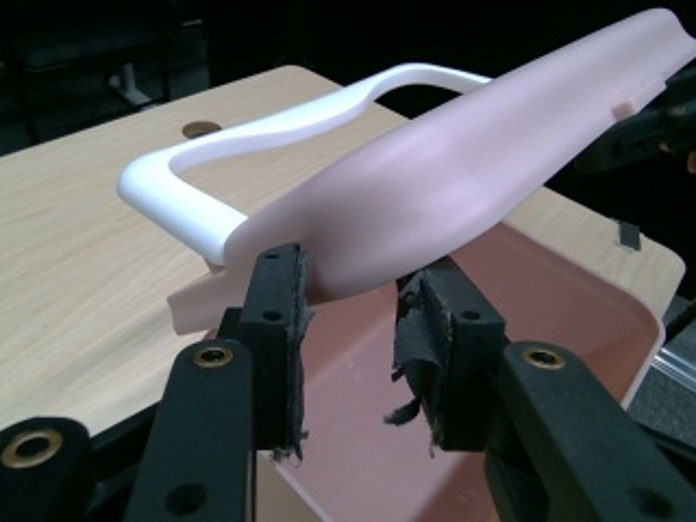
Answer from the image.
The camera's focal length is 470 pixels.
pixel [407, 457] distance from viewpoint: 12.7 inches
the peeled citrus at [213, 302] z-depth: no peeled citrus in view
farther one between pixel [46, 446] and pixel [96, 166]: pixel [96, 166]
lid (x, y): [460, 172]
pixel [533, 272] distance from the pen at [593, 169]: no pen visible
